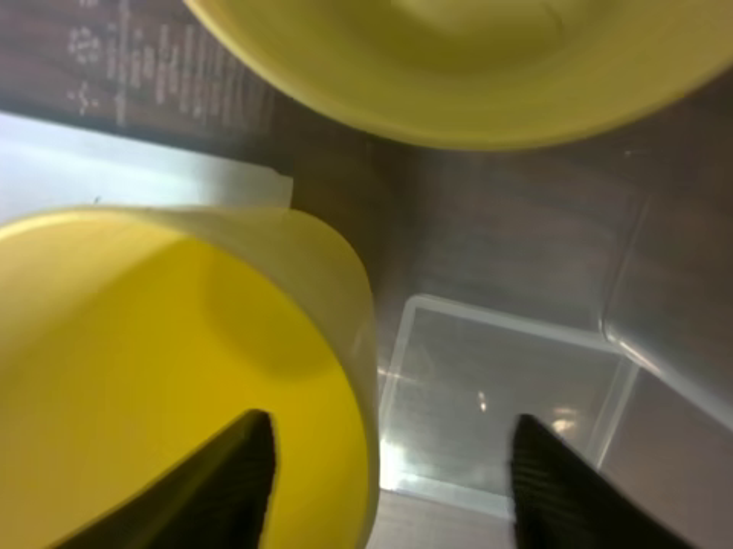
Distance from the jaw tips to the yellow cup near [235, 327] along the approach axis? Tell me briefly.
Roughly 0.065 metres ahead of the tips.
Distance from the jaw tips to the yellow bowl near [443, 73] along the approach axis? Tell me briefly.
Roughly 0.061 metres ahead of the tips.
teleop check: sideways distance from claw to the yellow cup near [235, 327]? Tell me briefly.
Close to 0.048 metres to the left.
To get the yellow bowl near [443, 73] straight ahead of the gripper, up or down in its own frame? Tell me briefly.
You'd move up.
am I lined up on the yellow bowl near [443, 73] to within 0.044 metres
No
